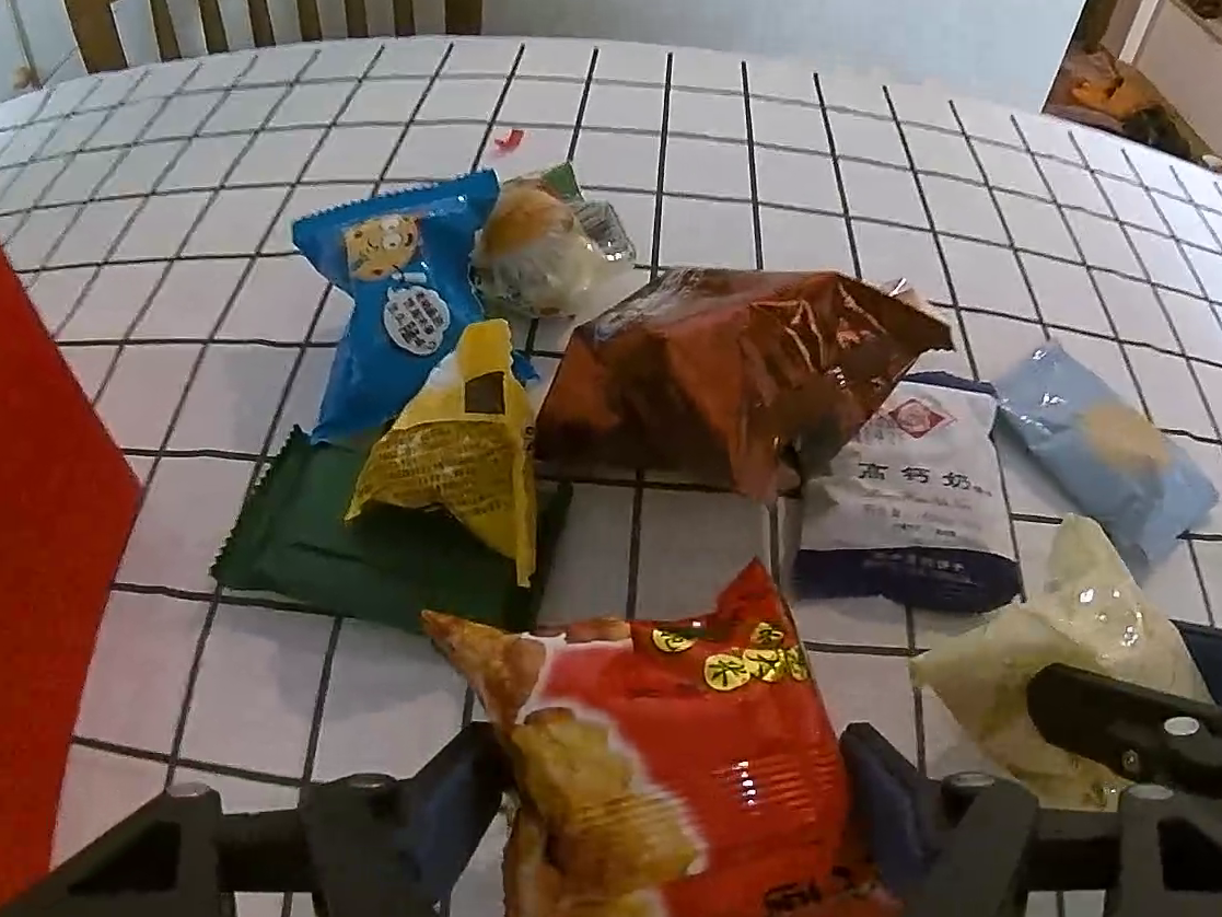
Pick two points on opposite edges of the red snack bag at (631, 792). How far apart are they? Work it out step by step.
Physical size ~ 5.3 cm
Edges: (514, 823), (835, 741)
Apparent size = sqrt((835 - 514)**2 + (823 - 741)**2) = 331 px
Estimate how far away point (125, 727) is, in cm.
17.8
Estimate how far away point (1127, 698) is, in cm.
14.1
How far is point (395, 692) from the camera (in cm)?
19.4
